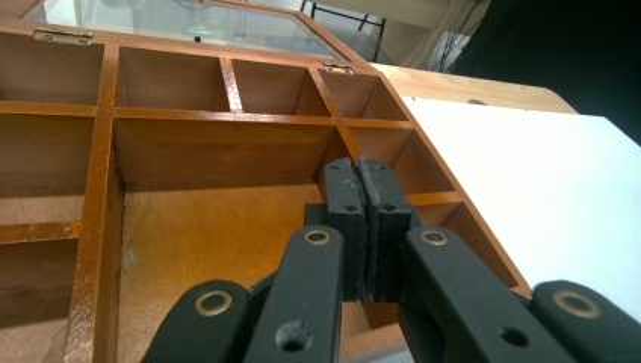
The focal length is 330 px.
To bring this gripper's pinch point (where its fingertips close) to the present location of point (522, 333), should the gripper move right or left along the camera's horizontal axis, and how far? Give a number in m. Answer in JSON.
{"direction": "right", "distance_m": 0.019}

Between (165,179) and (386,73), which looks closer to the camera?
(165,179)

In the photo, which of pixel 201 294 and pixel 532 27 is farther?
pixel 532 27

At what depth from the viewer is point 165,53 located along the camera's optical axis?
0.202m

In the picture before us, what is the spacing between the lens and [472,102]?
1.484 ft

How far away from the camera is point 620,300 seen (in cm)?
25.8

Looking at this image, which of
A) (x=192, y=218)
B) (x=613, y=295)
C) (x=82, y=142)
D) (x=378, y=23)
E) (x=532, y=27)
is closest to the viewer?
(x=82, y=142)

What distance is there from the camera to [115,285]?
0.140 m

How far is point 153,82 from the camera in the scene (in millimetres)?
212

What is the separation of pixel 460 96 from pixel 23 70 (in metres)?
0.456

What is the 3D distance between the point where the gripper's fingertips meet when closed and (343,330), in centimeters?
9.2

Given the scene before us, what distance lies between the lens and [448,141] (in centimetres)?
33.6

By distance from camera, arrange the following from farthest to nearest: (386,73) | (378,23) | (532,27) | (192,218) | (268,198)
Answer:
(378,23) > (532,27) > (386,73) > (268,198) > (192,218)

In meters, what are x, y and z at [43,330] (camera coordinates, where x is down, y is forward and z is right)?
(0.061, 0.132, -0.112)

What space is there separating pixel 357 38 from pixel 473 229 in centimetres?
200.2

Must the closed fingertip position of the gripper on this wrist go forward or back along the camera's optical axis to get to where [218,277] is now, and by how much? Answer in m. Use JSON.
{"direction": "forward", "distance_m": 0.056}

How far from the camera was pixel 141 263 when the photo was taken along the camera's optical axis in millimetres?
161

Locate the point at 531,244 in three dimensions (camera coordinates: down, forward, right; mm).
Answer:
(53, 269, 176)

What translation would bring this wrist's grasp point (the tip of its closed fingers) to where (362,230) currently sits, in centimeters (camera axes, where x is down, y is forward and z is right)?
(0.6, -3.1, 0.0)

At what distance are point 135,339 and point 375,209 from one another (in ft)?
0.412

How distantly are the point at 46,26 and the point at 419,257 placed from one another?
0.236 metres

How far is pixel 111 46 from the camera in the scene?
188 millimetres

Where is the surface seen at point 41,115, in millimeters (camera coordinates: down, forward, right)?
(-29, 142, -122)

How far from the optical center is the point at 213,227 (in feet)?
0.614

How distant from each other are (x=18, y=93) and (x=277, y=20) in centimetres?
25.1

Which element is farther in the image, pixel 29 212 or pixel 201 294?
pixel 29 212

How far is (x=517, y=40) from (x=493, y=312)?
152.7 cm
